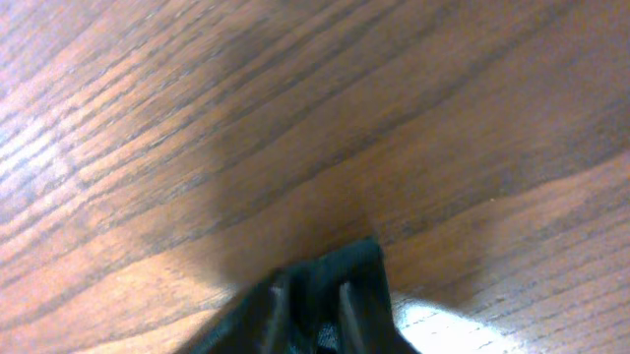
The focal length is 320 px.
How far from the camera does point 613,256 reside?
0.09 meters

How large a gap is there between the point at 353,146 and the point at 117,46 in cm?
8.5

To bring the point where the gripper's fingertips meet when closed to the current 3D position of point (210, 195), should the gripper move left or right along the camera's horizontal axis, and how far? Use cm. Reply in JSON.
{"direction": "left", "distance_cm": 3.3}

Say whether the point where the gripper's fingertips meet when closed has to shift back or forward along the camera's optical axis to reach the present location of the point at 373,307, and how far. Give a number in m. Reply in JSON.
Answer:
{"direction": "back", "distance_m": 0.025}

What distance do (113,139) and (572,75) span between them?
0.459ft

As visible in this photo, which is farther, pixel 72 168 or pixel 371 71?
pixel 72 168

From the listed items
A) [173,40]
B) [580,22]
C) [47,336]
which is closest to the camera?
[580,22]

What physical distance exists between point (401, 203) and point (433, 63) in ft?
0.13

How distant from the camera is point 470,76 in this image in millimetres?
87

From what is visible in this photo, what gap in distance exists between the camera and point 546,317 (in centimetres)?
9.0

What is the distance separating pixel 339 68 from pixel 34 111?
0.11 meters

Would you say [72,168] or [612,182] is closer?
[612,182]

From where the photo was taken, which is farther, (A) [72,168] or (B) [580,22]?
(A) [72,168]

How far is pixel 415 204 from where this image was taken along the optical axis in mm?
93

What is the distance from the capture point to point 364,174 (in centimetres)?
9.5

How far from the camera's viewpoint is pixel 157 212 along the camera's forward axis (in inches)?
4.32

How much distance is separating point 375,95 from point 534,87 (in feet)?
0.14

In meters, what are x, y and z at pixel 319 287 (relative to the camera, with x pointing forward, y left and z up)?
(0.099, -0.002, -0.035)

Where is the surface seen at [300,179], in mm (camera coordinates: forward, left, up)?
(99, 3, -1)

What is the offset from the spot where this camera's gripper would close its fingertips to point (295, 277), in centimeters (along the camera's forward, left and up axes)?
(0.6, 0.5, 0.2)

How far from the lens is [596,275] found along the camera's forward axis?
0.09 m

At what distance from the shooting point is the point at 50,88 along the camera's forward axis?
113mm

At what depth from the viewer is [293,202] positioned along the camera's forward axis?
0.329ft

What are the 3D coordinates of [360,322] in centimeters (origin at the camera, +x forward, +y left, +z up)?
(6.3, -1.0, -2.9)

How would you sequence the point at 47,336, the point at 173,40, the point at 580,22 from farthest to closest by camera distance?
the point at 47,336, the point at 173,40, the point at 580,22

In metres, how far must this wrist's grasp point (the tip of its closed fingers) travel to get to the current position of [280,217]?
0.03

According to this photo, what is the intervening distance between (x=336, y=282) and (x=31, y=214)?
118 millimetres
